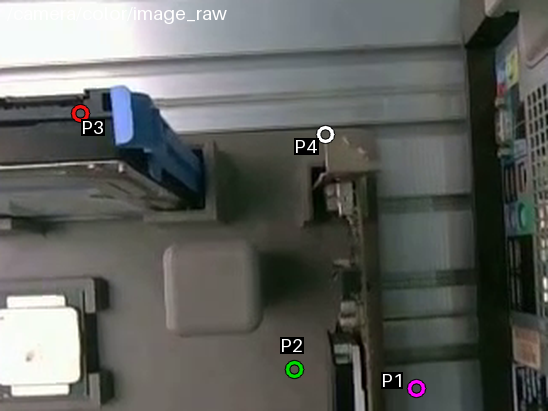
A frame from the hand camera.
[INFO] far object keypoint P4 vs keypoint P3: Keypoint P4
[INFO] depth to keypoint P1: 343mm
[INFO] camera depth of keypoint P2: 341mm
